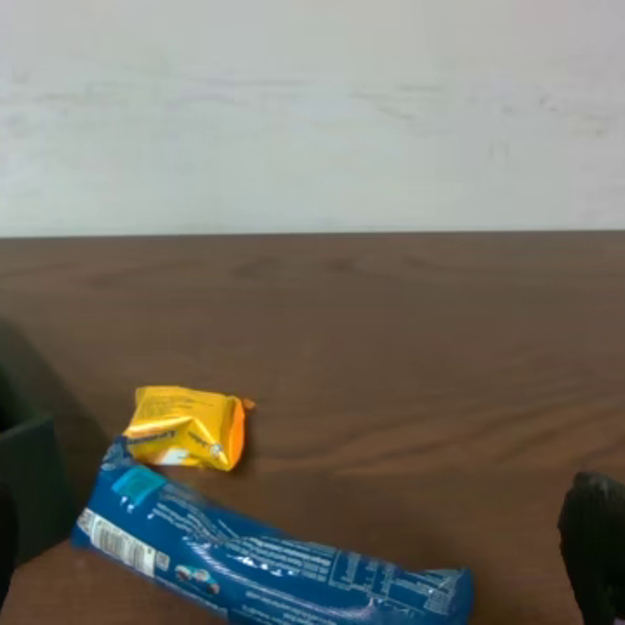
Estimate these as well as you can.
Please estimate how far the yellow packet seen at column 183, row 433 lies from the blue packet seen at column 264, row 578. (Unit: metres) Leave out the unit.
0.105
Ranking the blue packet seen at column 264, row 578 and the yellow packet seen at column 183, row 433 by distance from the camera, which comes out farther?
yellow packet
How long is the yellow packet seen at column 183, row 433 in actual size (metres)? Leave out the unit.
0.061
